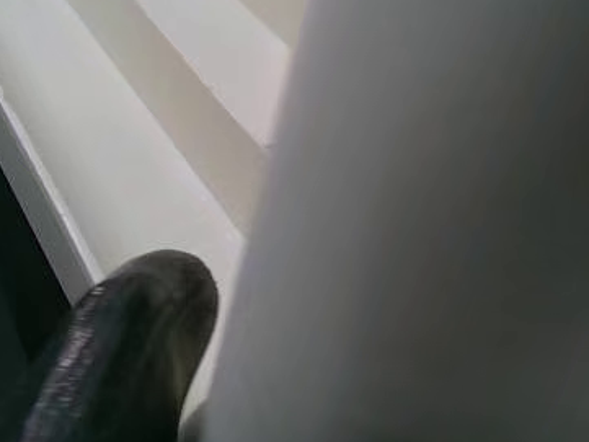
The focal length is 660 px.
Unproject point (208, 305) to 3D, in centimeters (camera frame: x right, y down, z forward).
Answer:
(-1.1, 1.0, 8.2)

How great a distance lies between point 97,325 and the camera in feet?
0.226

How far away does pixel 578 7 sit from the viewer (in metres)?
0.080

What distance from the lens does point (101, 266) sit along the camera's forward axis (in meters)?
0.126

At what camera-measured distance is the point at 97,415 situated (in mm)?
62

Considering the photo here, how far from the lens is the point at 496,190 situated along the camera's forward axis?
0.279 ft

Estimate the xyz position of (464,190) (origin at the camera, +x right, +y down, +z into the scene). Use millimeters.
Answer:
(22, -4, 87)

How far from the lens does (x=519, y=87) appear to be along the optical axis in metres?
0.084

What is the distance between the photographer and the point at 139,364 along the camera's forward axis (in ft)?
0.221

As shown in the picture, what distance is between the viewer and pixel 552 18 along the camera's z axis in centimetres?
8.2

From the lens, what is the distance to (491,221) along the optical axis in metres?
0.085
